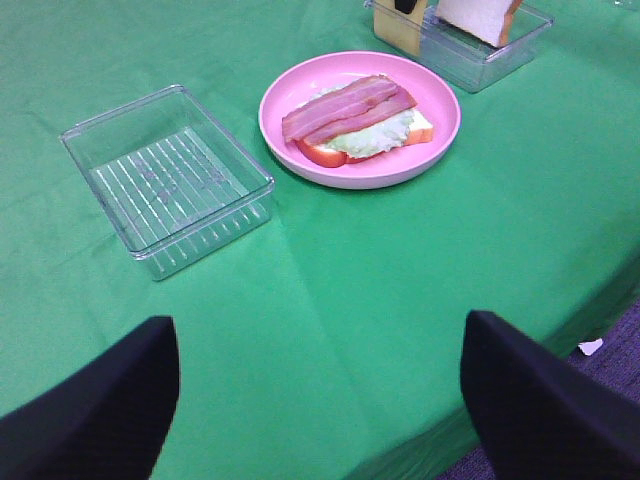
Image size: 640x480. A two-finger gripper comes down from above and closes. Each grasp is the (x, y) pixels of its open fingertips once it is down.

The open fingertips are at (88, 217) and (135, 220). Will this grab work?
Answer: No

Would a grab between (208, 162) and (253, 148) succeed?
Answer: Yes

